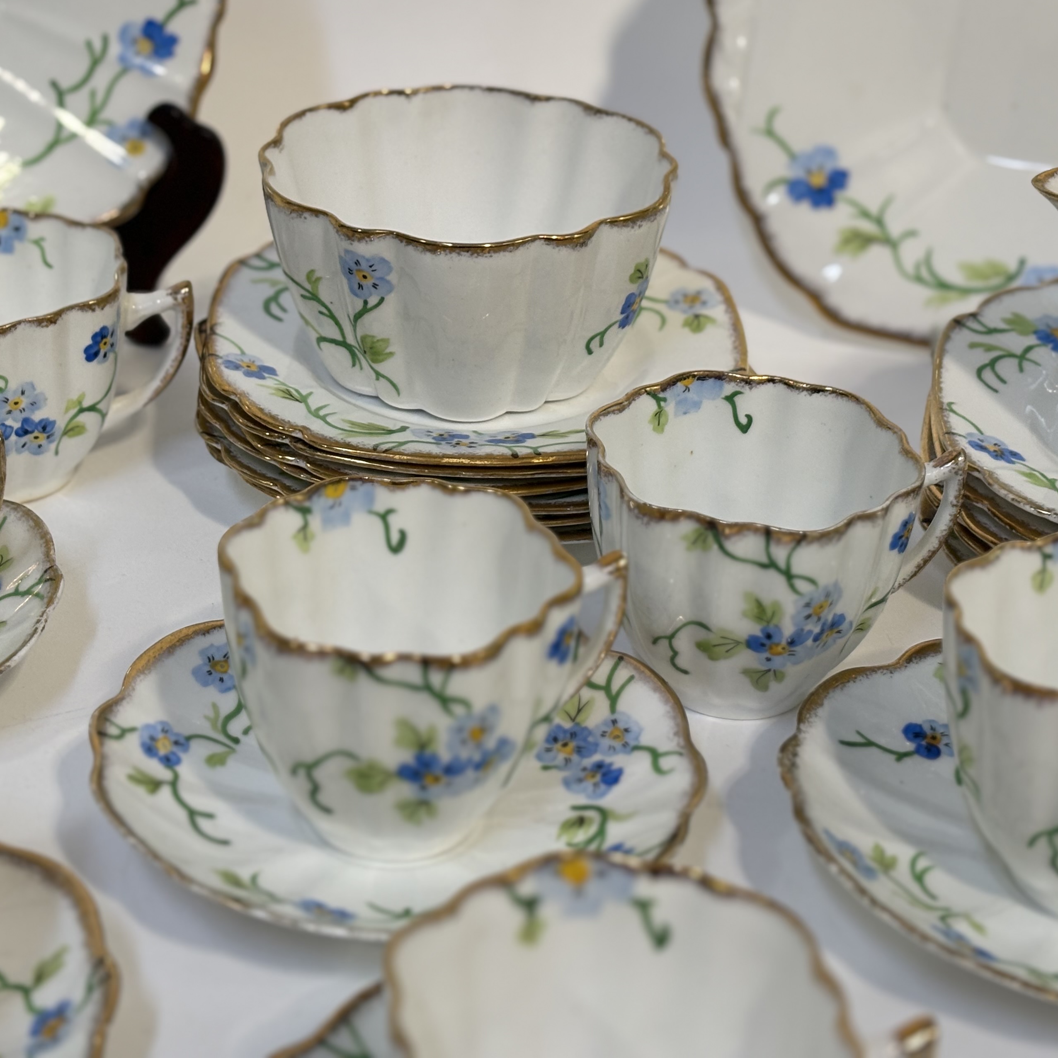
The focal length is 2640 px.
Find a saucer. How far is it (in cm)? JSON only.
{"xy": [326, 883], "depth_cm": 58.5}
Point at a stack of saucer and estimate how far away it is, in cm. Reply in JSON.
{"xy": [386, 442], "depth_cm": 70.0}
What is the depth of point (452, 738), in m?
0.564
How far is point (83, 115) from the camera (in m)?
0.810
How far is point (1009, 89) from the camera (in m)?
0.838
